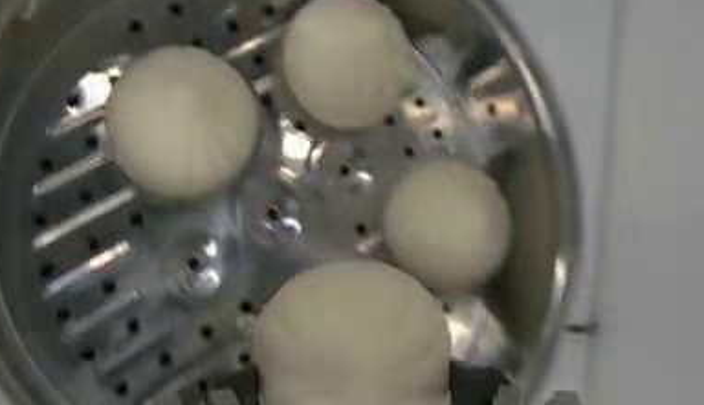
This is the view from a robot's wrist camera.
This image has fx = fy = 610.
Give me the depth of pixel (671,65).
Depth: 0.603 metres.
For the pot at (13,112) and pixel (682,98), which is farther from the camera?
Pixel (682,98) is further away.
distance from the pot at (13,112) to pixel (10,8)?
My estimate is 0.062 metres.
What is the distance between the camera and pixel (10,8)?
0.243 metres or so.
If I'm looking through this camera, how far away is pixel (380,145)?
Estimated at 0.349 metres.
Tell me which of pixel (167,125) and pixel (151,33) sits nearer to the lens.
The closer one is pixel (167,125).
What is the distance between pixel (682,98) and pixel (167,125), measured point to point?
Around 0.500 metres, point to point.
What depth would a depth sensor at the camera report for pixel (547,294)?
Around 0.311 metres.
